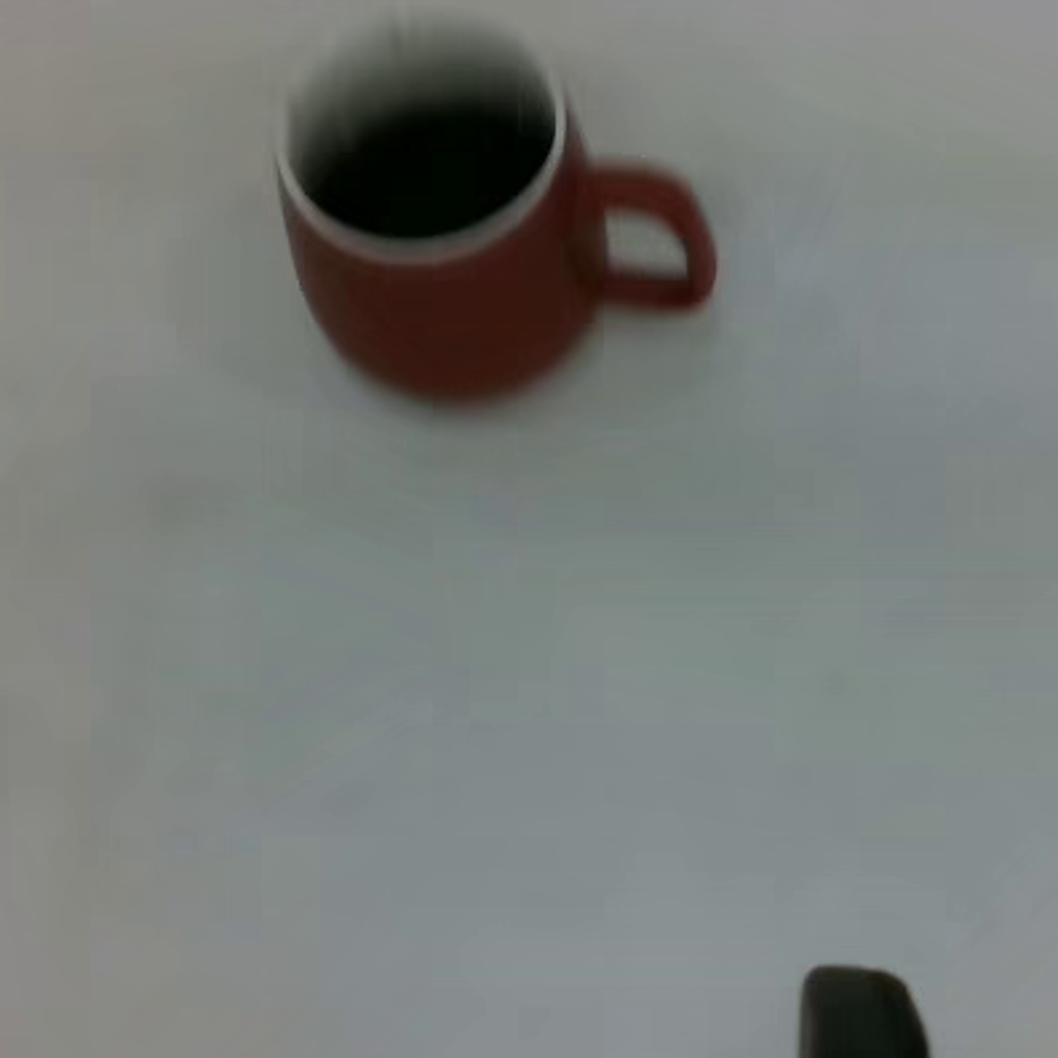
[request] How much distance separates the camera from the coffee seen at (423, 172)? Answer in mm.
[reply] 514 mm
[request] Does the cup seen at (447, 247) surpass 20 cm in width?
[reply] no
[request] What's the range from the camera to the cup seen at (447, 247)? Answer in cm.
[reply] 44.3 cm
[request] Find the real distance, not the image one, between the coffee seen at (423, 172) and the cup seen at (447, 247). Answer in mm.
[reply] 83 mm
